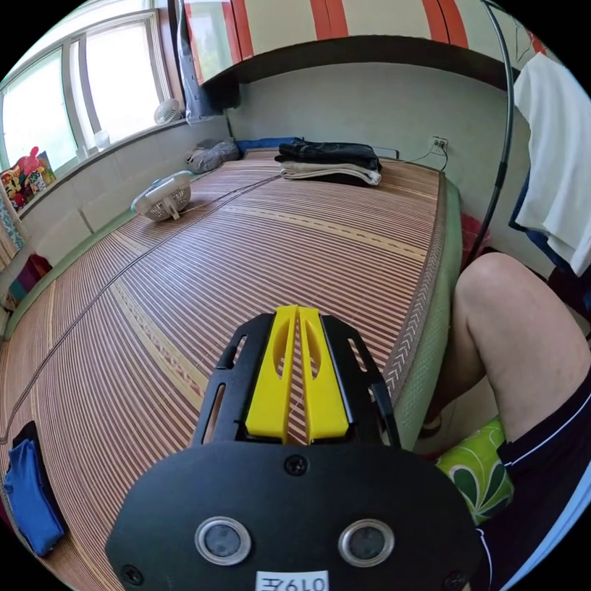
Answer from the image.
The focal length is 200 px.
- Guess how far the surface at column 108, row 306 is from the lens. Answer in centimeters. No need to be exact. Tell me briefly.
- Roughly 45 cm from the viewpoint.
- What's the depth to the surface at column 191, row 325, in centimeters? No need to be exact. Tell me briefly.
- The camera is 36 cm from the surface at column 191, row 325.
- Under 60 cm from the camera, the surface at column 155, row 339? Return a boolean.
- true
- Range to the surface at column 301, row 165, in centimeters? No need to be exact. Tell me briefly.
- Approximately 84 cm.
